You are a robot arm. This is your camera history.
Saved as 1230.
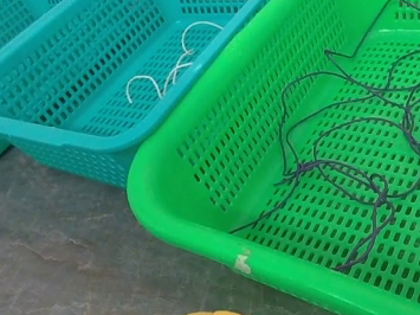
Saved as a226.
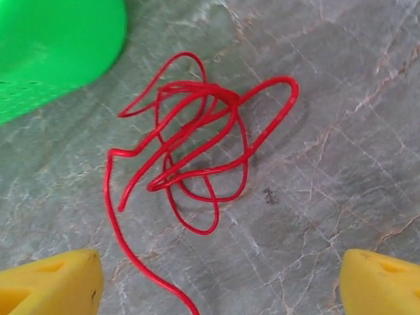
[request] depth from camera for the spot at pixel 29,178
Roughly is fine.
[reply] 22 centimeters
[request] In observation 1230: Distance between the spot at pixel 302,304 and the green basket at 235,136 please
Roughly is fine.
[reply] 13 centimeters
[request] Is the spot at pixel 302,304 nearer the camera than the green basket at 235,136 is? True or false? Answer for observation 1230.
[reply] true
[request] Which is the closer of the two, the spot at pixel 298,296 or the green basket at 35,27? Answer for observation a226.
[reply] the green basket at 35,27
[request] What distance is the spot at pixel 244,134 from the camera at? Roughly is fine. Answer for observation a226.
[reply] 17 centimeters
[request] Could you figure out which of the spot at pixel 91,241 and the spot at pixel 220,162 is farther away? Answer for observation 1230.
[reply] the spot at pixel 91,241
